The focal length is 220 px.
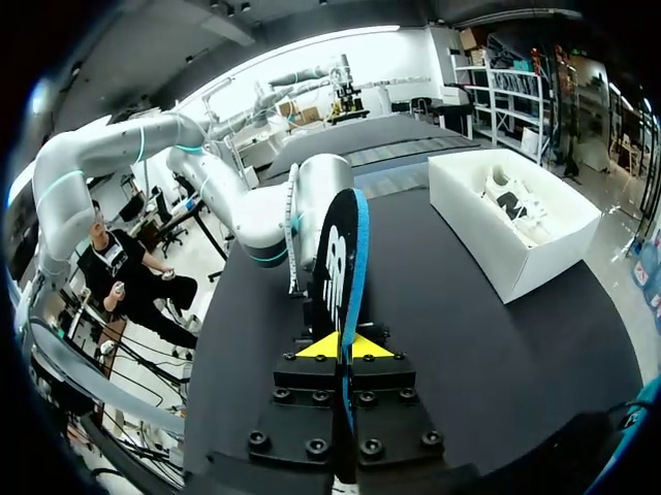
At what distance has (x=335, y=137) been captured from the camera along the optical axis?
1.613 metres

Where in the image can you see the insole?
[340, 270]

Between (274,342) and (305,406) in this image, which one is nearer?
(305,406)

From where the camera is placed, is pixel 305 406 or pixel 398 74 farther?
pixel 398 74

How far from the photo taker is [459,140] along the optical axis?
39.68 inches

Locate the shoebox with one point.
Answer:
(516, 249)

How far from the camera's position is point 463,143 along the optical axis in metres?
0.961

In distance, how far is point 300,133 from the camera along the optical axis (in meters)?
3.445

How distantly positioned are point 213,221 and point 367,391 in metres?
4.098

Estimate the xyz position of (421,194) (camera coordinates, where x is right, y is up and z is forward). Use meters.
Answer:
(0.240, 0.188, 0.640)

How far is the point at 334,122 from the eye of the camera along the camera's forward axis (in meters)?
3.129

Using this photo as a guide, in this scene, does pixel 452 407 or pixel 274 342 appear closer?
pixel 452 407

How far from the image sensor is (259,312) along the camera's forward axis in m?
0.455

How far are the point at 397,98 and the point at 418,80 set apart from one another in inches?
21.61

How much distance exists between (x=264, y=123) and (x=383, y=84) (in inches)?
104.80

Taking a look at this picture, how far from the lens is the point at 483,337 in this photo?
28.7cm

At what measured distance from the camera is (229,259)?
66.0 cm

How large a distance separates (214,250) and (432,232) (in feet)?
9.508

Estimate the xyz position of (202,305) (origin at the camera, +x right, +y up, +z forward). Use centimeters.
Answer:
(-141.2, -51.4, 176.5)
